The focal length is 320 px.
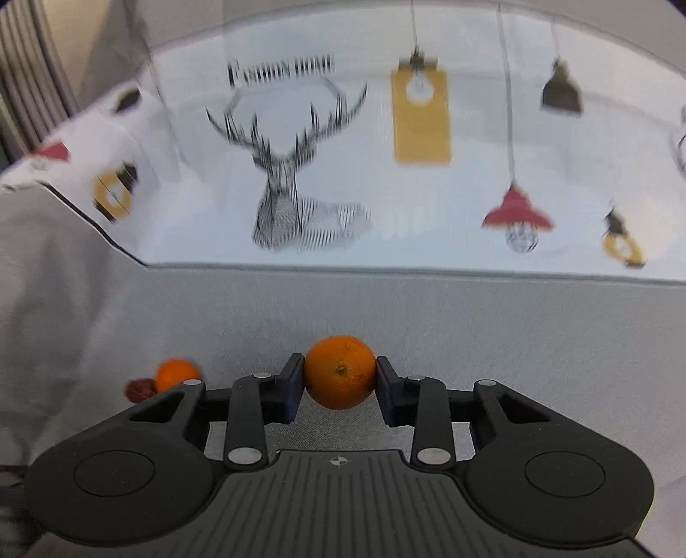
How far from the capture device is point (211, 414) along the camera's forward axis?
3.32 inches

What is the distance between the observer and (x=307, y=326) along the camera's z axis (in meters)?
0.260

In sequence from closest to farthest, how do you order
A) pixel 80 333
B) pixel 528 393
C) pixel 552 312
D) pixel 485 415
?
pixel 485 415 < pixel 528 393 < pixel 552 312 < pixel 80 333

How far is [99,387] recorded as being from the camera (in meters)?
0.235

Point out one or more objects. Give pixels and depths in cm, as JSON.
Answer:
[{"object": "date", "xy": [139, 389], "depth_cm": 21.5}]

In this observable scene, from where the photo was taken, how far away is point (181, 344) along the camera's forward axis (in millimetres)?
260

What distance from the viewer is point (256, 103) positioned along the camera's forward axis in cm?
32.8

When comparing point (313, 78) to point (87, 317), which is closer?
point (87, 317)

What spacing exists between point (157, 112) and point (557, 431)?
0.488 m

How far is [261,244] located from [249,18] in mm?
279

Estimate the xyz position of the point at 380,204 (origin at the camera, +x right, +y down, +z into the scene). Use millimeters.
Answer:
(41, -86, 322)

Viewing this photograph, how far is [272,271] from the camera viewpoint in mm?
302

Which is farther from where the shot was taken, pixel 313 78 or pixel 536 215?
pixel 313 78

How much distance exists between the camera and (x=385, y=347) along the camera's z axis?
23.9 centimetres

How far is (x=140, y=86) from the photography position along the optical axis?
333 millimetres

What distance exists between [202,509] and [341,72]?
0.379 m

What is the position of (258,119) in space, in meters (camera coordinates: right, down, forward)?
(-0.098, -0.201, 0.338)

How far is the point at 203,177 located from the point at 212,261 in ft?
0.447
